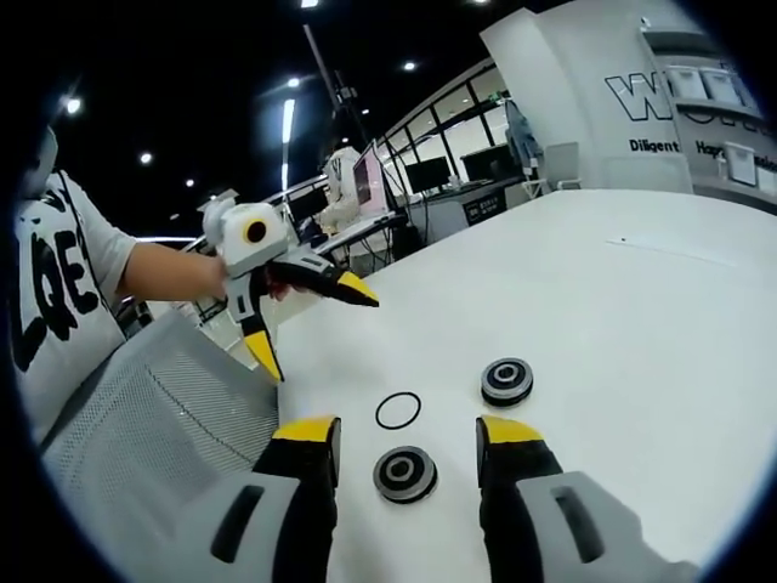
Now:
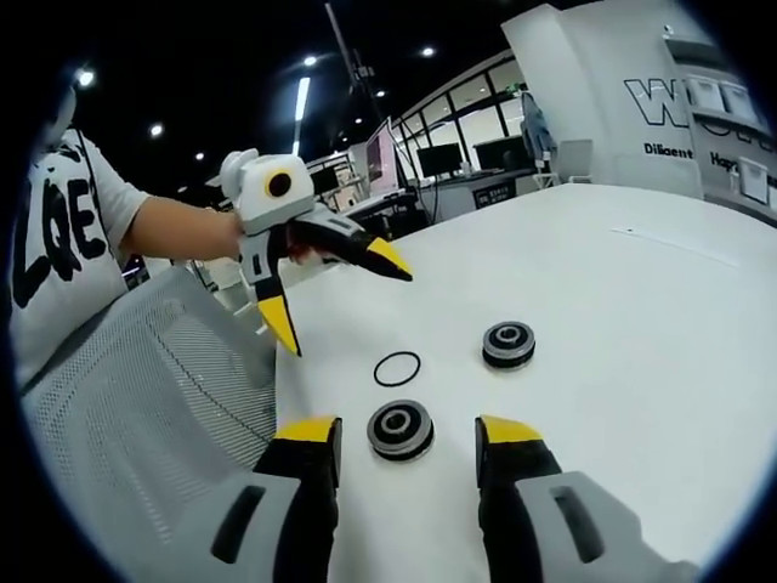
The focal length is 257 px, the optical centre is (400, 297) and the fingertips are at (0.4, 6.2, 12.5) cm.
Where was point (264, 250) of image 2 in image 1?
[246, 291]
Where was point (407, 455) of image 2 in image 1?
[413, 499]
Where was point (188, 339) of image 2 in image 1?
[192, 386]
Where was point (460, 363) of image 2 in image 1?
[459, 401]
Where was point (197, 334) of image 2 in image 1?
[200, 380]
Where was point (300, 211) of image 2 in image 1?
[276, 253]
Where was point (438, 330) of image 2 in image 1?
[436, 367]
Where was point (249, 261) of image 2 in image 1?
[234, 301]
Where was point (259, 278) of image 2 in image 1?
[244, 316]
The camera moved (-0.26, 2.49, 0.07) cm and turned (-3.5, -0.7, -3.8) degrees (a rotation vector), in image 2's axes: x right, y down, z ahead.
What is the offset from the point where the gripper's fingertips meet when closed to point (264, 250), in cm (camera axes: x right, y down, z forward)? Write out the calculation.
In image 1: (246, 291)
Lens distortion: too large to triangulate
Depth by eye ≈ 20.0 cm
Right of the camera ≈ -11.9 cm
Down from the camera ≈ -4.1 cm
Offset = (right, down, depth) - fingertips = (-11.9, -4.1, 20.0) - (0.4, 6.2, 12.5) = (-12.3, -10.3, 7.5) cm
Between the fingers? no
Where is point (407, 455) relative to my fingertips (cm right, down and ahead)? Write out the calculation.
In image 1: (413, 499)
Lens distortion: too large to triangulate
Depth by eye ≈ 13.3 cm
Right of the camera ≈ 0.4 cm
Down from the camera ≈ 9.5 cm
Offset = (right, down, depth) - fingertips = (0.4, 9.5, 13.3) - (0.4, 6.2, 12.5) = (0.0, 3.3, 0.8) cm
Between the fingers? no
